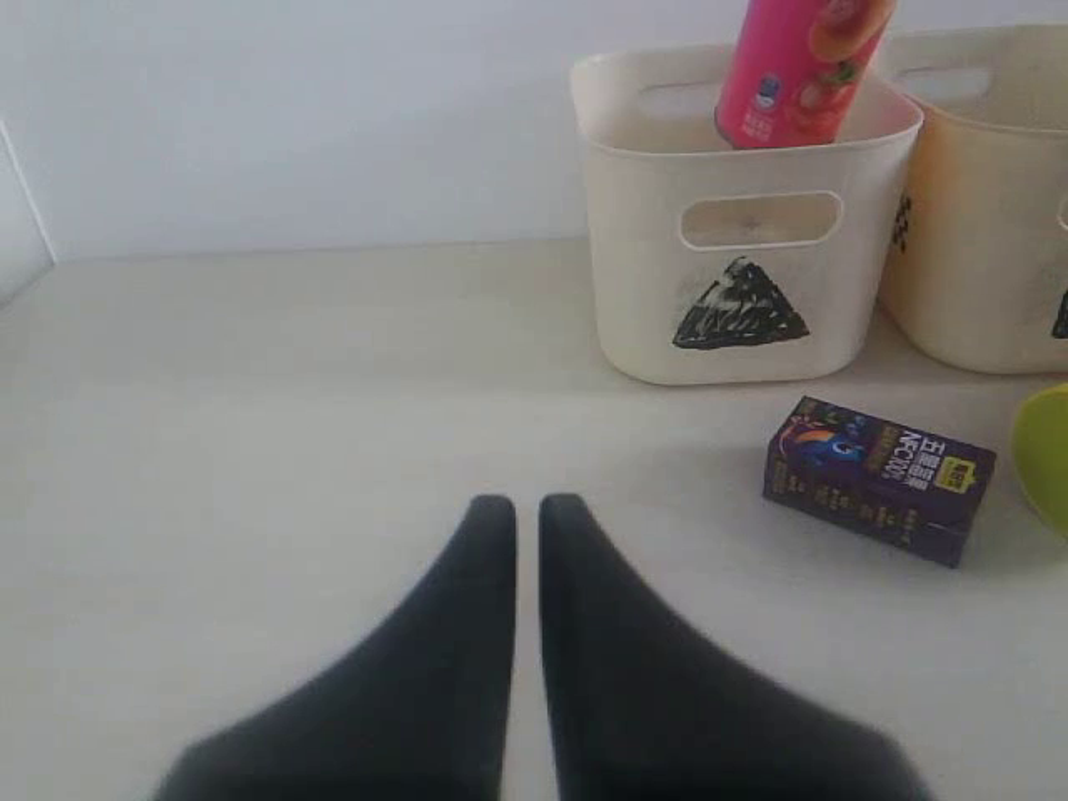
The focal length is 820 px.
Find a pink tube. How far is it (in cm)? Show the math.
Location: (803, 67)
Edge pixels: (734, 49), (858, 87)
Apparent size = √((858 − 734)² + (87 − 49)²) = 130 px
Actual size ≈ 6.6 cm
Distance = focal length × actual size / apparent size = 820 × 6.6 / 130 = 41.6 cm
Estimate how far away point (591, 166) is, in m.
0.434
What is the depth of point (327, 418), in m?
0.494
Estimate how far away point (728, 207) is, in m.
0.483
